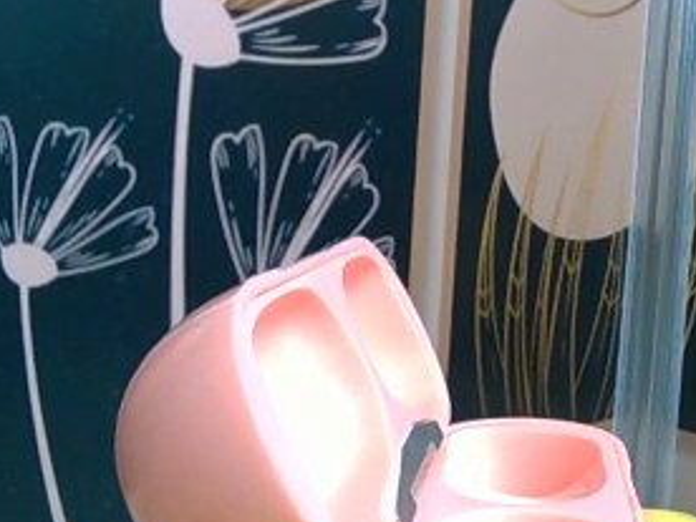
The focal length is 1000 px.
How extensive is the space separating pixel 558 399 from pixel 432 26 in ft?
1.093

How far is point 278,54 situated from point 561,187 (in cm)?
28.5

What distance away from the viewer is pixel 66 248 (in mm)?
552

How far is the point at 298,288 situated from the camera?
3.37 inches

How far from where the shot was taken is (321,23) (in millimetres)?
629

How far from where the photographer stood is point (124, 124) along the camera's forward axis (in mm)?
561

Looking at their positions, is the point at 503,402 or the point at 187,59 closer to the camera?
the point at 187,59

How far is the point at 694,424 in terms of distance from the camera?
2.799 feet

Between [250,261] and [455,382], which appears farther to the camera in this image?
[455,382]

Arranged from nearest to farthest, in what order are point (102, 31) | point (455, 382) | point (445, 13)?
point (102, 31)
point (445, 13)
point (455, 382)

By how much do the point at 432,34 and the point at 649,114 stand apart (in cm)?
25.7

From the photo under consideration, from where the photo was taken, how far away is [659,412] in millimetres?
863

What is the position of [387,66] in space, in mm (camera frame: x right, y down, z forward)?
(27, -130, 665)

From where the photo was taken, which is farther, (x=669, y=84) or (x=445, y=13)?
(x=669, y=84)

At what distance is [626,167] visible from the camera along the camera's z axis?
84.1 cm

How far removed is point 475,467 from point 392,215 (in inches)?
23.28

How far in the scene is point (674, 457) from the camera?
870 mm

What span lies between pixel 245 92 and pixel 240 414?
55.2 centimetres

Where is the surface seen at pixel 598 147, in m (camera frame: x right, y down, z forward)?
(0.210, -0.095, 0.813)

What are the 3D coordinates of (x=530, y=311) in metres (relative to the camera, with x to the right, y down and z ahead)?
(0.146, 0.040, 0.787)

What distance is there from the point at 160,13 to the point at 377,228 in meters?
0.204

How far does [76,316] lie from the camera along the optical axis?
560 millimetres

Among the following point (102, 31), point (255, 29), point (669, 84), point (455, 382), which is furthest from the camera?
point (669, 84)
